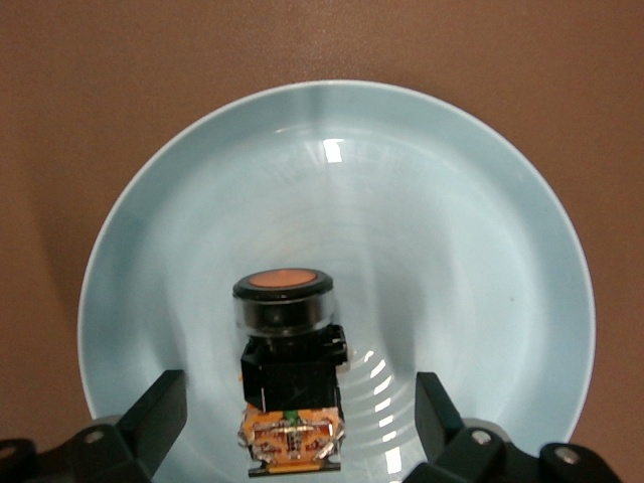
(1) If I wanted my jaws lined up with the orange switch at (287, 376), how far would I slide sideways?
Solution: 0.2 centimetres left
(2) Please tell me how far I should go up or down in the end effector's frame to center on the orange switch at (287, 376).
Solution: 2.3 centimetres up
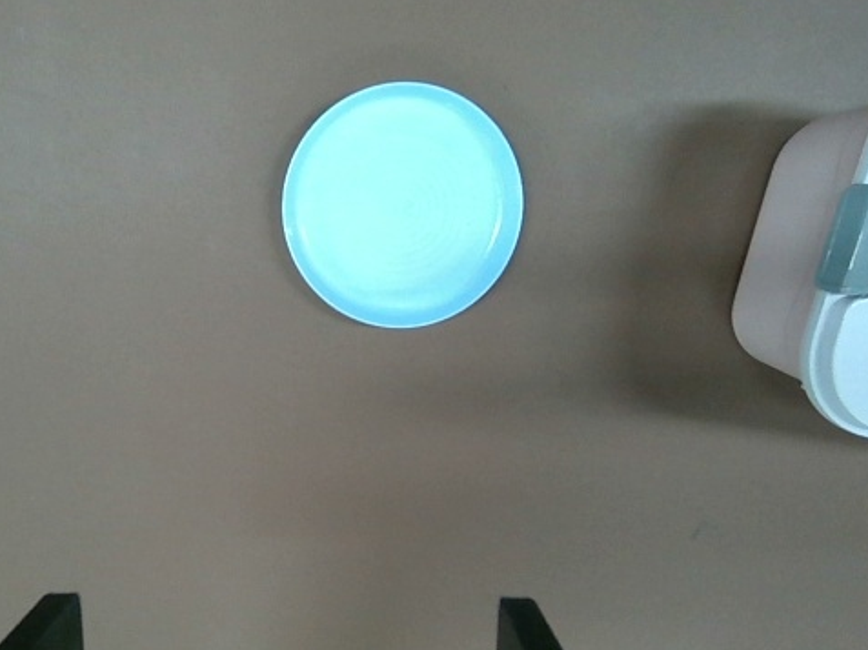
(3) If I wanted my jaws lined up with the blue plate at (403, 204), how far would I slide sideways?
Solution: 6.5 centimetres right
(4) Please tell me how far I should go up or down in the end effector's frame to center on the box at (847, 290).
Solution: 8.7 centimetres up
